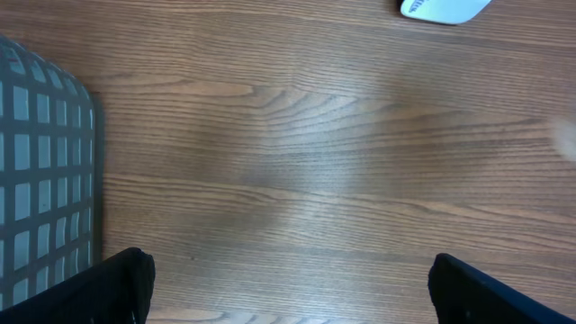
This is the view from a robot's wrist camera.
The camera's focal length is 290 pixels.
distance the spot at (138, 274) and the spot at (239, 92)
[A] 16.8 cm [B] 50.7 cm [C] 29.2 cm [D] 9.7 cm
Answer: [C]
Depth of the spot at (170, 190) from the viewer?
[A] 35.6 cm [B] 65.6 cm
Answer: [A]
In this picture, how far from the camera is the spot at (239, 92)?
[A] 16.8 cm [B] 24.5 cm [C] 51.9 cm [D] 35.6 cm
Answer: [D]
From the camera, how far is the spot at (379, 48)?
[A] 19.5 cm [B] 67.7 cm [C] 10.4 cm [D] 36.3 cm
Answer: [D]
Is the spot at (174, 16) less than 20 cm out from the lens?
[A] Yes [B] No
Answer: [B]
In this picture, how far from the camera is the spot at (447, 159)?
[A] 19.1 cm [B] 37.2 cm
Answer: [B]
Need depth of the spot at (138, 274) from the camera.
[A] 9.1 cm [B] 16.1 cm
Answer: [A]
